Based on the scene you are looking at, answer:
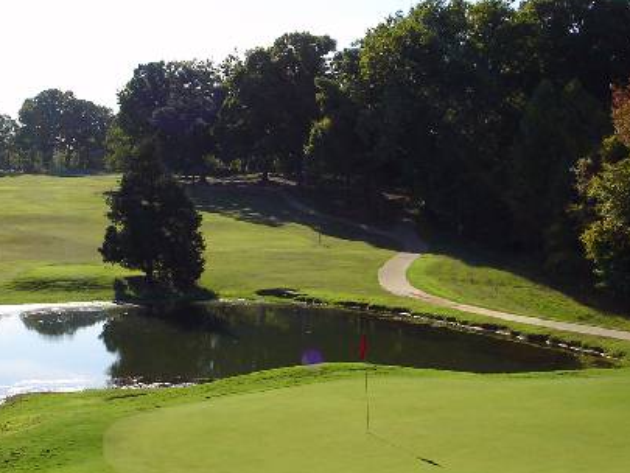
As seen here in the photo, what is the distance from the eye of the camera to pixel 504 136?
74.1m

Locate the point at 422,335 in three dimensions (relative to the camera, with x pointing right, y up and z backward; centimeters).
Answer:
(501, -463, -4380)

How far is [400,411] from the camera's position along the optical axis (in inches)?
805

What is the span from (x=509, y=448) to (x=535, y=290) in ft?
122

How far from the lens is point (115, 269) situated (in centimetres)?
5829

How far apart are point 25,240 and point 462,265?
32.3 meters

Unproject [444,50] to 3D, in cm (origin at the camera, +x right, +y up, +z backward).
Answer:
(1064, 1537, -7727)

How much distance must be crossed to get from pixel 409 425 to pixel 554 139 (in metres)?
46.3

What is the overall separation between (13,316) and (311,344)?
16885mm

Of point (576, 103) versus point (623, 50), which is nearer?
point (576, 103)

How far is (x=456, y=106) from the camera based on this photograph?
7522cm

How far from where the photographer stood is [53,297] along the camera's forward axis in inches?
2029

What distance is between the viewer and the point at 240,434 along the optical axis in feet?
61.1

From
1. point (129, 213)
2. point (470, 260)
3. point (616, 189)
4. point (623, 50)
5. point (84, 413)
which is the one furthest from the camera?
point (623, 50)

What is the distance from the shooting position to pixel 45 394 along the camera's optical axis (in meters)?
30.4

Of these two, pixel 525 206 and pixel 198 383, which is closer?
pixel 198 383

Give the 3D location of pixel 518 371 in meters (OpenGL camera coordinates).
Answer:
(7.72, -5.11, -35.76)

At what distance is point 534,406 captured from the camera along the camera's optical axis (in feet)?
68.3

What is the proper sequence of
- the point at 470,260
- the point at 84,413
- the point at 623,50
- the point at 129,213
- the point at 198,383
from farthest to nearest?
the point at 623,50, the point at 470,260, the point at 129,213, the point at 198,383, the point at 84,413

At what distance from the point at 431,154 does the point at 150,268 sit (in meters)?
30.5

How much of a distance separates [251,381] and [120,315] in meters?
22.3

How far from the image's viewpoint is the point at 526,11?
75.6 meters

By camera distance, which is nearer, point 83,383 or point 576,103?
point 83,383
